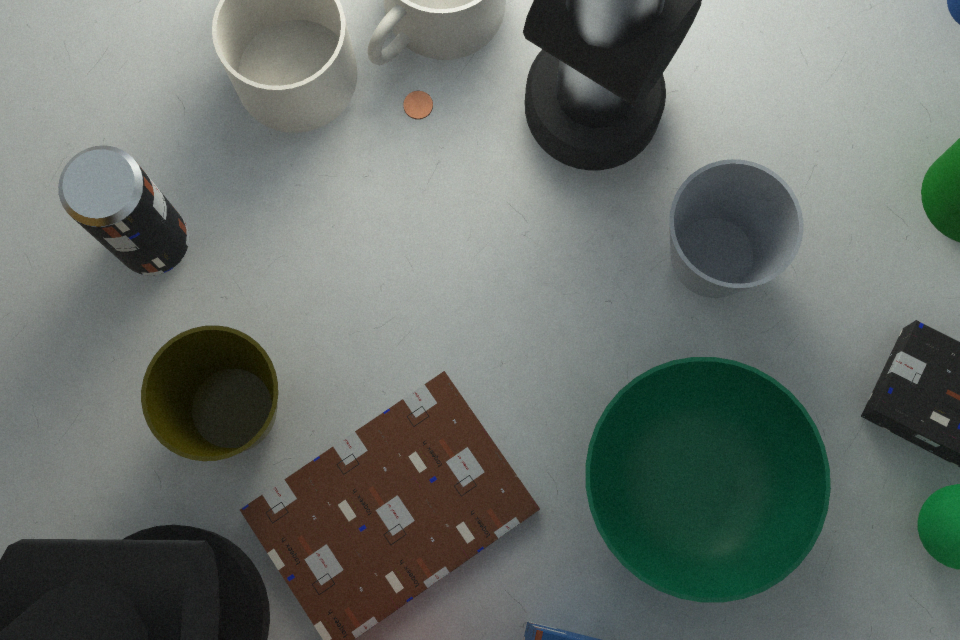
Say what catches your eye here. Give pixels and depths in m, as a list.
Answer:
- cup (733, 228): 0.909 m

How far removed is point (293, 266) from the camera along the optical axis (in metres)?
0.908

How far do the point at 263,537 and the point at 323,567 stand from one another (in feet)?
0.151

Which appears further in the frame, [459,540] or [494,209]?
[494,209]

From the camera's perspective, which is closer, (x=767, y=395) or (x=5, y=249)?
(x=767, y=395)

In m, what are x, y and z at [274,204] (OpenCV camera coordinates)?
(-0.150, -0.084, 0.918)

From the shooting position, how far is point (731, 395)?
859 millimetres

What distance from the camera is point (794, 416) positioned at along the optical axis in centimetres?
83.2

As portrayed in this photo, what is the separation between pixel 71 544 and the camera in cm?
69.0

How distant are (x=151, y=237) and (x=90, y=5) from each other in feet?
0.758

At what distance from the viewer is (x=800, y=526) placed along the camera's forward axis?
0.828 metres

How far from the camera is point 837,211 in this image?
91.5cm

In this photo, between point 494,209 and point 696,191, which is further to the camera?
point 494,209

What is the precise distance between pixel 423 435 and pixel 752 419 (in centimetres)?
22.7

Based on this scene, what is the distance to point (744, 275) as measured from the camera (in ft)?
2.957

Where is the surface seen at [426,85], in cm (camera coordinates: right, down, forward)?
(-4.0, -17.5, 93.7)

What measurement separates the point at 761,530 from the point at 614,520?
0.101 meters

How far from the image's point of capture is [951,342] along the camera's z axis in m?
0.863
